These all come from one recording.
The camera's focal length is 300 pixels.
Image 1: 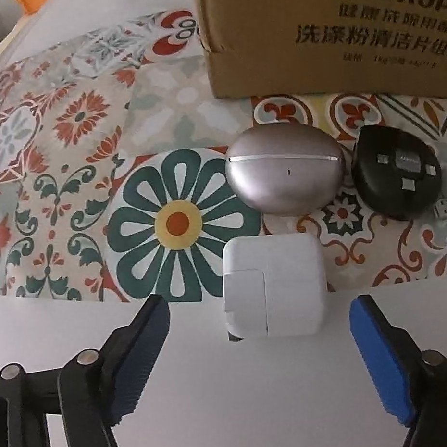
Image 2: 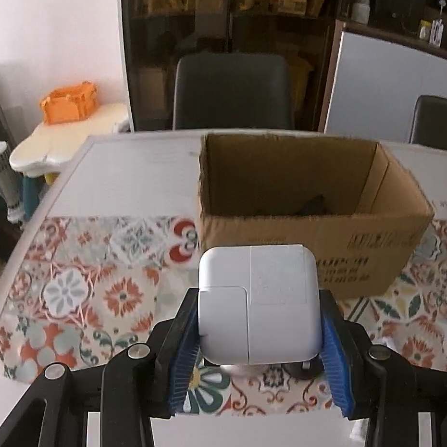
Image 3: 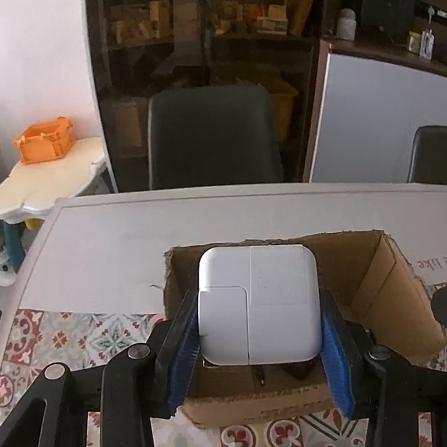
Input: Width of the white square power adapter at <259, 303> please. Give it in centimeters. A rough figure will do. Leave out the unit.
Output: 4
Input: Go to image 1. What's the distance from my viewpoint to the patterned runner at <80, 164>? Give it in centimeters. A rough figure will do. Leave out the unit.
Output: 18
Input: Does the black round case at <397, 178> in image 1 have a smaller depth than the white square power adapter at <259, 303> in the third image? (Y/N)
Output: N
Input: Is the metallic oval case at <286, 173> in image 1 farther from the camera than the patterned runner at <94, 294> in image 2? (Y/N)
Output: N
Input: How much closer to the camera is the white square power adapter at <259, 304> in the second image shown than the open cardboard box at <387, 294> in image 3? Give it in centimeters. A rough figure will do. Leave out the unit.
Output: 21
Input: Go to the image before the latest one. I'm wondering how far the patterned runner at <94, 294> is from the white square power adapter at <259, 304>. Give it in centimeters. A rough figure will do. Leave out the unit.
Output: 33
